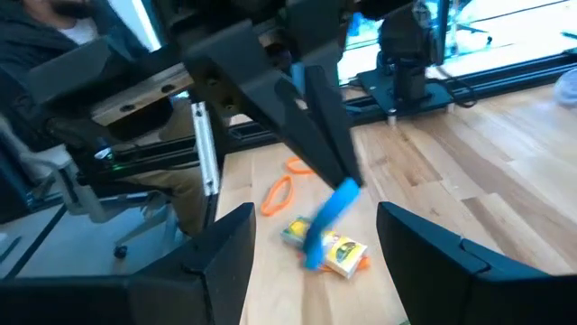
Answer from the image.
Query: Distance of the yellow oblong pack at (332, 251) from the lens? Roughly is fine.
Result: 0.31 m
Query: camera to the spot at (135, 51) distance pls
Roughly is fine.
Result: 0.13 m
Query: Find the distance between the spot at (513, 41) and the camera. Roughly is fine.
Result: 2.84 m
